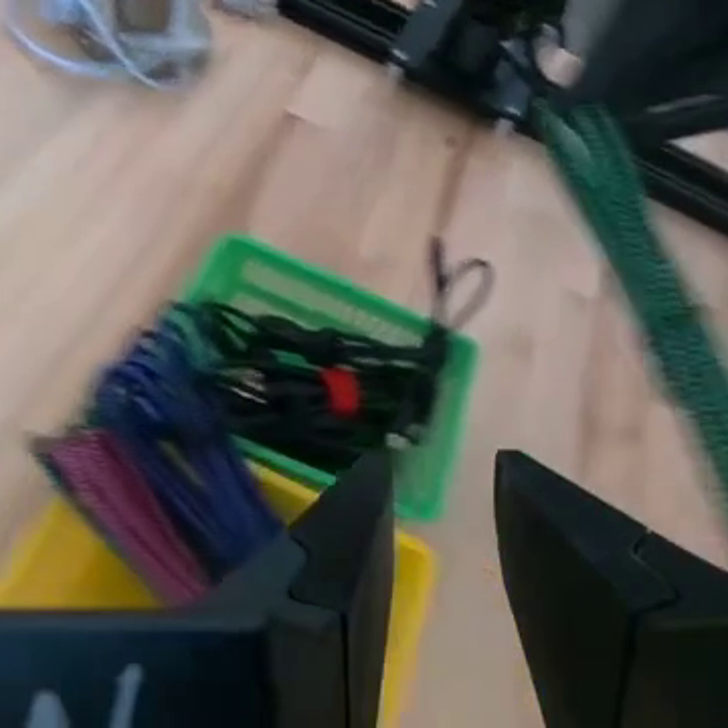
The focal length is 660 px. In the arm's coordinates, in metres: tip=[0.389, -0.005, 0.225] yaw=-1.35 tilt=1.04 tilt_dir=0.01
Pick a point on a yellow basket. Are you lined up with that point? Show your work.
Yellow basket: pixel (63, 573)
Where the gripper would land if lowered vertically: (242, 720)
Offset right in the picture ≈ -0.083 m
Offset up in the picture ≈ 0.046 m
Picture right, in the arm's axes = (cos(yaw), sin(yaw)) = (cos(-1.35), sin(-1.35)) = (0.219, -0.976)
Picture up, in the arm's axes = (-sin(yaw), cos(yaw)) = (0.976, 0.219)
Move = offset right × picture right + offset up × picture up = -0.083 × (0.219, -0.976) + 0.046 × (0.976, 0.219) = (0.027, 0.091) m
Goal = tip + move = (0.389, -0.005) + (0.027, 0.091) = (0.416, 0.086) m
Distance to move = √(0.027² + 0.091²) = 0.095 m
Lined up (within 0.02 m)? 0.095 ≥ 0.02, so no
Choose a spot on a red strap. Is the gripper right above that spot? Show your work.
Red strap: pixel (340, 381)
Where the gripper would land if lowered vertically: (242, 720)
Offset right in the picture ≈ 0.022 m
Offset up in the picture ≈ 0.149 m
Picture right, in the arm's axes = (cos(yaw), sin(yaw)) = (cos(-1.35), sin(-1.35)) = (0.219, -0.976)
Picture up, in the arm's axes = (-sin(yaw), cos(yaw)) = (0.976, 0.219)
Move = offset right × picture right + offset up × picture up = 0.022 × (0.219, -0.976) + 0.149 × (0.976, 0.219) = (0.150, 0.011) m
Goal = tip + move = (0.389, -0.005) + (0.150, 0.011) = (0.539, 0.006) m
Distance to move = √(0.150² + 0.011²) = 0.150 m
Lined up (within 0.02 m)? 0.150 ≥ 0.02, so no
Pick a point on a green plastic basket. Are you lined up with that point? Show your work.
Green plastic basket: pixel (251, 276)
Where the gripper would land if lowered vertically: (242, 720)
Offset right in the picture ≈ -0.030 m
Offset up in the picture ≈ 0.208 m
Picture right, in the arm's axes = (cos(yaw), sin(yaw)) = (cos(-1.35), sin(-1.35)) = (0.219, -0.976)
Picture up, in the arm's axes = (-sin(yaw), cos(yaw)) = (0.976, 0.219)
Move = offset right × picture right + offset up × picture up = -0.030 × (0.219, -0.976) + 0.208 × (0.976, 0.219) = (0.196, 0.075) m
Goal = tip + move = (0.389, -0.005) + (0.196, 0.075) = (0.585, 0.070) m
Distance to move = √(0.196² + 0.075²) = 0.210 m
Lined up (within 0.02 m)? 0.210 ≥ 0.02, so no
